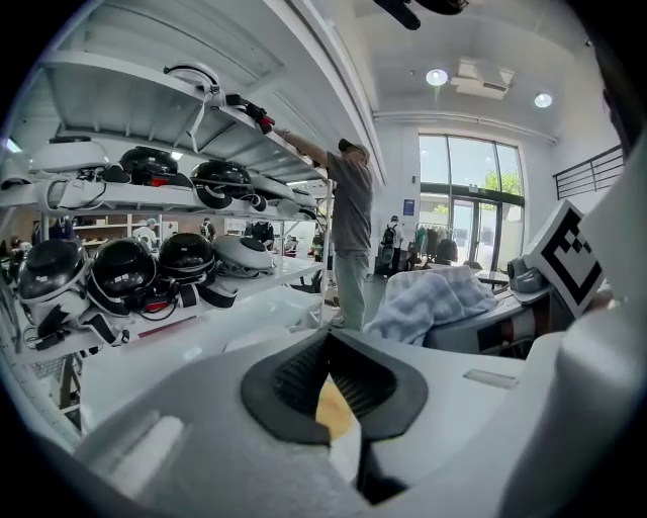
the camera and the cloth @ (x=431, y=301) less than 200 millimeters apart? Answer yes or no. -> yes
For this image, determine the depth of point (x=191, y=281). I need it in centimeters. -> It's about 52.4 centimeters away.
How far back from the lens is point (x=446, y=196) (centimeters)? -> Estimated at 343.0 centimeters.
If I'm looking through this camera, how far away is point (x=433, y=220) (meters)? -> Roughly 3.632 meters from the viewpoint.
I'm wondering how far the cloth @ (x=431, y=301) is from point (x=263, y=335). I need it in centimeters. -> Close to 81.6 centimeters.
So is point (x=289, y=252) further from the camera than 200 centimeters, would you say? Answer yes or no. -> yes
